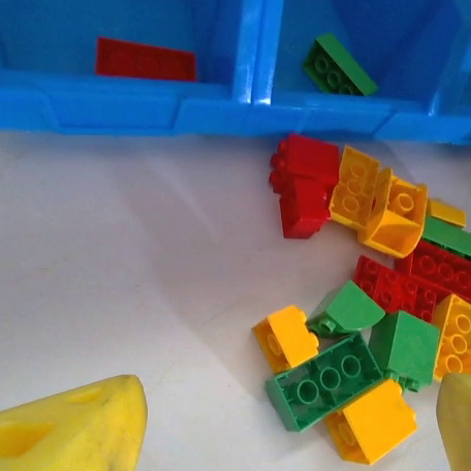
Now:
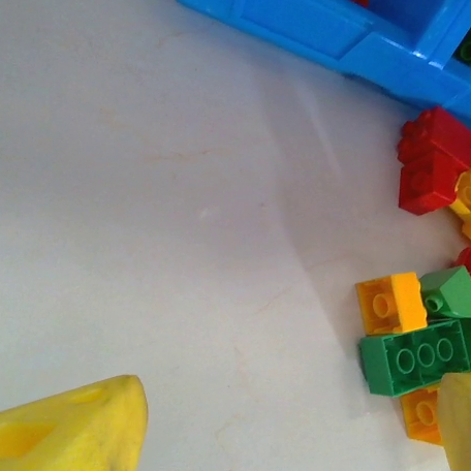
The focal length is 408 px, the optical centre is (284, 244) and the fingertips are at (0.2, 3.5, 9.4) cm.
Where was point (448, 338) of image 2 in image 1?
[353, 353]
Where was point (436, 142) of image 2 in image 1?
[294, 168]
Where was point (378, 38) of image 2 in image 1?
[192, 102]
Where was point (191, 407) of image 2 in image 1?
out of view
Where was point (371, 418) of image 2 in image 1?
[297, 453]
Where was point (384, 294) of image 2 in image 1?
[271, 334]
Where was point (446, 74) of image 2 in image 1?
[276, 108]
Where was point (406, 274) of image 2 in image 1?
[283, 310]
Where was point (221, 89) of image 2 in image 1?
[73, 193]
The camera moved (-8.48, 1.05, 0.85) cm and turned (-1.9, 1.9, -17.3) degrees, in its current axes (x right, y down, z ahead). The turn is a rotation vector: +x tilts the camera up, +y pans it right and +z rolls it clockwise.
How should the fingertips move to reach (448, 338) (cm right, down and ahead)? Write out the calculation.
Same point in image 1: (353, 353)
Lens distortion: small
Corrected for the turn = (353, 353) rotated by (1.9, -1.9, 17.3) degrees = (306, 352)
Parallax in x = 306 - 448 = -142 px
Pixels from centre = 306 - 284 = 22 px
Depth = (focal length · move right - pixels from centre · move ahead) / parallax = (408 · (-8.48) - 22 · 0.85) / (-142) = (-3459.84 - 18.7) / (-142) = -3478.54 / (-142) = 24.5 cm
Right of the camera = (x - centre x) · depth / focal length = (448 - 284) · 24.5 / 408 = 9.8 cm
Down from the camera = (y - centre y) · depth / focal length = (338 - 244) · 24.5 / 408 = 5.6 cm
Offset = (right, down, depth) - fingertips = (9.8, 5.6, 24.5) - (0.2, 3.5, 9.4) = (9.6, 2.1, 15.1) cm
Between the fingers? no
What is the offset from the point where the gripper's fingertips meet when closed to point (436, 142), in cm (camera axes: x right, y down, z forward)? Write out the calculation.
Same point in image 1: (294, 168)
Lens distortion: small
Corrected for the turn = (294, 168) rotated by (1.9, -1.9, 17.3) degrees = (305, 159)
Parallax in x = 305 - 436 = -131 px
Pixels from centre = 305 - 284 = 21 px
Depth = (focal length · move right - pixels from centre · move ahead) / parallax = (408 · (-8.48) - 21 · 0.85) / (-131) = (-3459.84 - 17.85) / (-131) = -3477.69 / (-131) = 26.5 cm
Right of the camera = (x - centre x) · depth / focal length = (436 - 284) · 26.5 / 408 = 9.9 cm
Down from the camera = (y - centre y) · depth / focal length = (142 - 244) · 26.5 / 408 = -6.6 cm
Offset = (right, down, depth) - fingertips = (9.9, -6.6, 26.5) - (0.2, 3.5, 9.4) = (9.7, -10.1, 17.1) cm
Between the fingers? no
